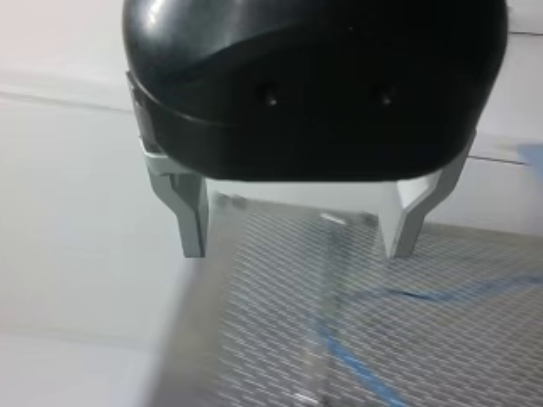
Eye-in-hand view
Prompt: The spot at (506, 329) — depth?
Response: 0.558 metres or so.

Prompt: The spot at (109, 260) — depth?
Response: 1.325 metres or so.

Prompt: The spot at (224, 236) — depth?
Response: 0.693 metres or so.

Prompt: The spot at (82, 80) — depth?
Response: 1.466 metres or so.

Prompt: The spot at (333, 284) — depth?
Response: 0.606 metres or so.

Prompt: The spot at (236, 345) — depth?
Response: 0.467 metres or so.

